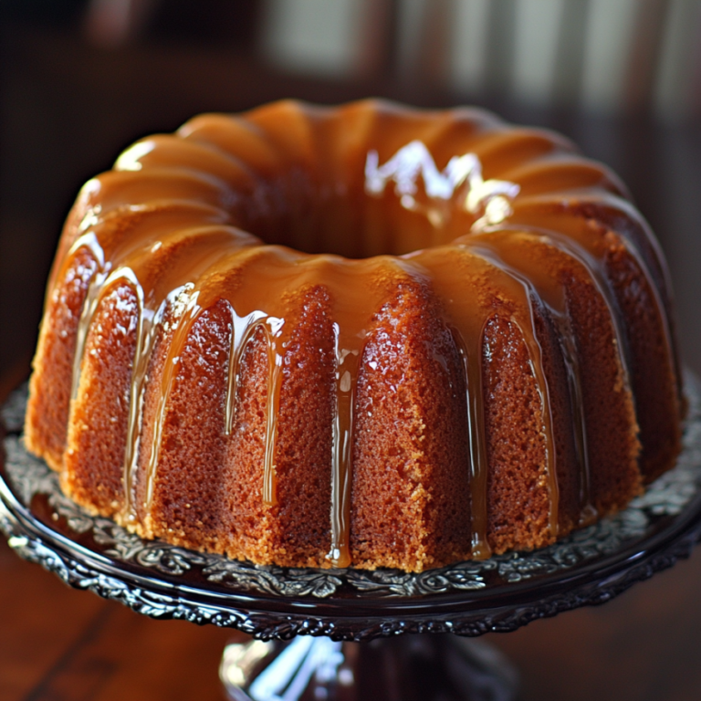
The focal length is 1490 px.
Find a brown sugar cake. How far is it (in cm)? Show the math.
Location: (354, 338)
Edges: (39, 338), (674, 342)
Size in pixels = sqrt((674 - 39)^2 + (342 - 338)^2) = 635 px
Real size ≈ 24.0 cm
Depth = focal length * real size / size in pixels = 1490 * 24.0 / 635 = 56.3 cm
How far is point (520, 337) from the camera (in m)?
0.548
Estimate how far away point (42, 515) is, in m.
0.565
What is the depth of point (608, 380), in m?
0.580
